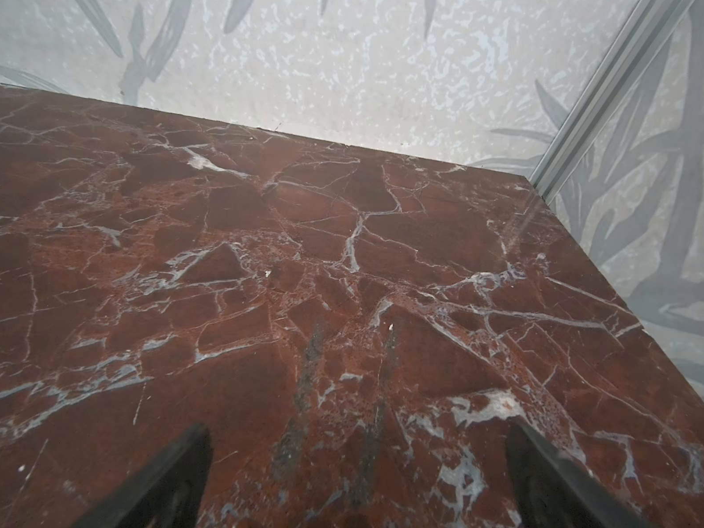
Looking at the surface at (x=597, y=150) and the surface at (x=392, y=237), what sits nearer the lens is the surface at (x=392, y=237).
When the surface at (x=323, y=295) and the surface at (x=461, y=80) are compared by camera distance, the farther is the surface at (x=461, y=80).
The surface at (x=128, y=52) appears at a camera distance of 14.5 in.
